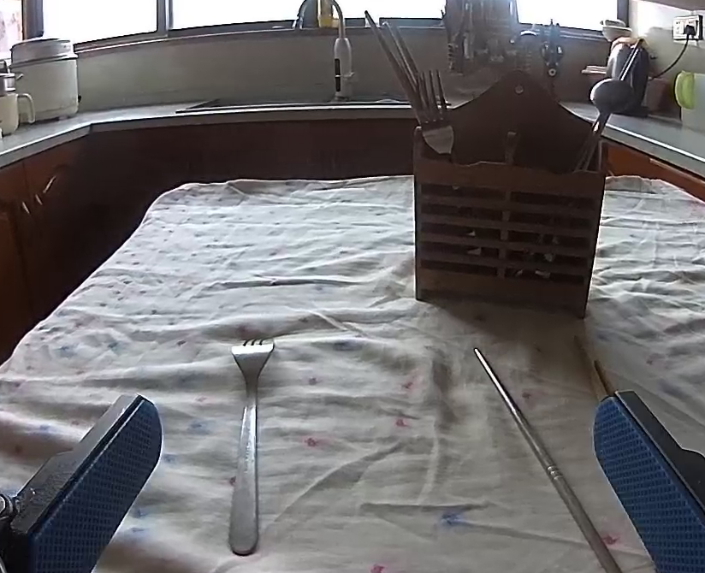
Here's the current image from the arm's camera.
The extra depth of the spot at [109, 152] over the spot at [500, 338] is 105.7 cm.
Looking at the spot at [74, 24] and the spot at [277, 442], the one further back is the spot at [74, 24].
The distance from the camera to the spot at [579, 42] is 172.7 cm.
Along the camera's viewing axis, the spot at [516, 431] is 27.5 cm out.
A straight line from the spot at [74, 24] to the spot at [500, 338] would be 241.1 cm long.
